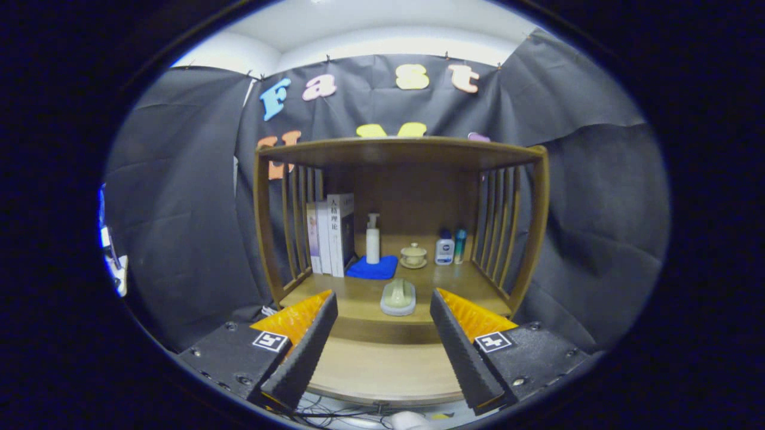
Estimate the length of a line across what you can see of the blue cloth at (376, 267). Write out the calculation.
Physical size: about 13.9 cm
Edges: (349, 267), (395, 267)
Size in pixels = 395 - 349 = 46 px
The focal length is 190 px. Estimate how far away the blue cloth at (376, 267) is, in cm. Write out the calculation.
Depth = focal length * physical size / size in pixels = 190 * 13.9 / 46 = 57.4 cm
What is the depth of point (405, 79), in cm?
82.2
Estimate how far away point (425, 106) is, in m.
0.858
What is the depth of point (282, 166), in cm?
90.9
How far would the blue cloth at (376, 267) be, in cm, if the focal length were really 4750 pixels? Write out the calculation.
Depth = focal length * physical size / size in pixels = 4750 * 13.9 / 46 = 1435.3 cm
